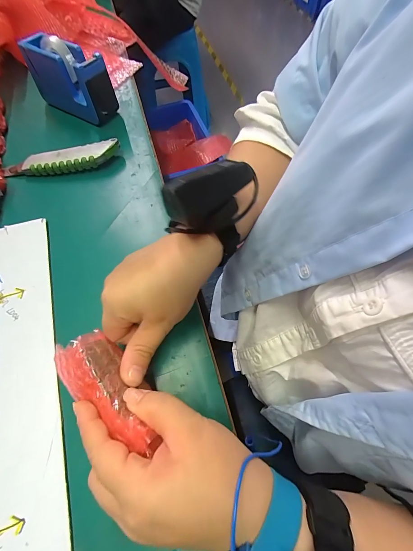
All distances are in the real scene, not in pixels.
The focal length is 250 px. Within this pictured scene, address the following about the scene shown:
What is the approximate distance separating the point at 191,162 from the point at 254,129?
31.22 inches

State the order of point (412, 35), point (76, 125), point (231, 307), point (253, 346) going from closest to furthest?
point (412, 35) → point (253, 346) → point (231, 307) → point (76, 125)

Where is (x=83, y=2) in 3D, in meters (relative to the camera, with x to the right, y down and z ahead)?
(-0.229, -0.507, 0.472)

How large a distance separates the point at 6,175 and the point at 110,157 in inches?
5.72

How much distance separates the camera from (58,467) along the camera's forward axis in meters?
0.198

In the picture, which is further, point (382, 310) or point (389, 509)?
point (389, 509)

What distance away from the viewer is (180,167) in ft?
3.311

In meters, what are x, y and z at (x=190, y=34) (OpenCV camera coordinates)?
(-0.070, -1.090, 1.150)

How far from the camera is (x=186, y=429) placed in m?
0.157

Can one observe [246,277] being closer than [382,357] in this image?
No

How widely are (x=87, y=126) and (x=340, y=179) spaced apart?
403 millimetres

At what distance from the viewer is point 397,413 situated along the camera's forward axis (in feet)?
0.469

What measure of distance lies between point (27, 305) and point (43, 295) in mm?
18

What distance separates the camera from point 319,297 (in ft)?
0.608

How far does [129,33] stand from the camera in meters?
0.522

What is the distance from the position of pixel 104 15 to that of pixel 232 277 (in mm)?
635

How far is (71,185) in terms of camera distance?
0.341 meters

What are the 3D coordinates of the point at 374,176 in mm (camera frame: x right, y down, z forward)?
(95, -56, 143)

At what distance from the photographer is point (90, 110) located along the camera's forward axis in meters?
0.376

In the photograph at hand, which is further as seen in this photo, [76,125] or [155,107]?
[155,107]

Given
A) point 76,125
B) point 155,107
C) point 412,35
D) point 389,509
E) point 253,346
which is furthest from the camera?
point 155,107

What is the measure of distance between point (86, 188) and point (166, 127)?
2.786 ft

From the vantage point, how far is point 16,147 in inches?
16.23
